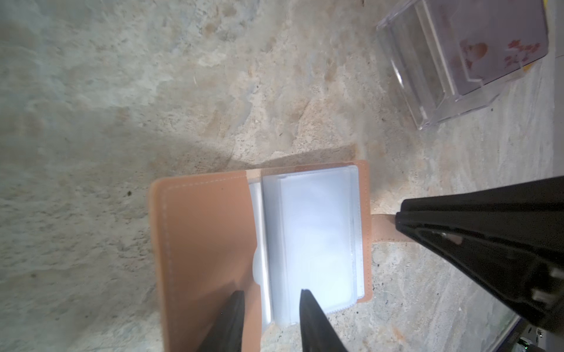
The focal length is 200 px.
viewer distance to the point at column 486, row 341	12.0 in
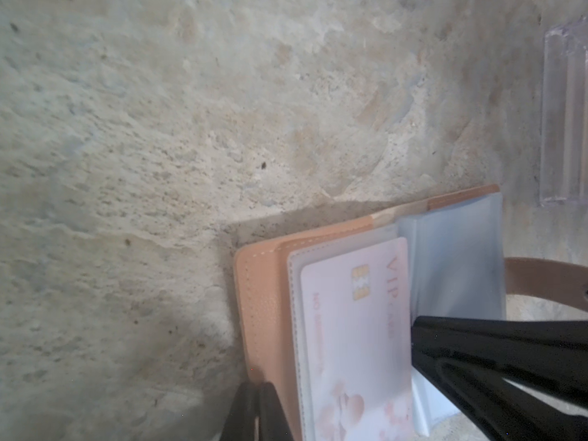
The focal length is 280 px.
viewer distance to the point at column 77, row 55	2.6 in
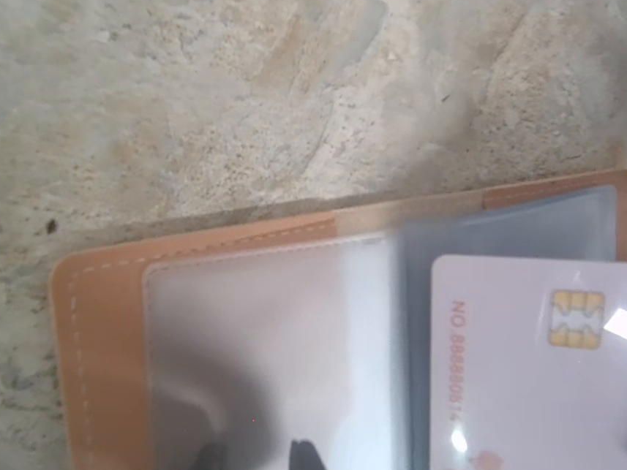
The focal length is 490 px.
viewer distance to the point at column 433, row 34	4.6 in
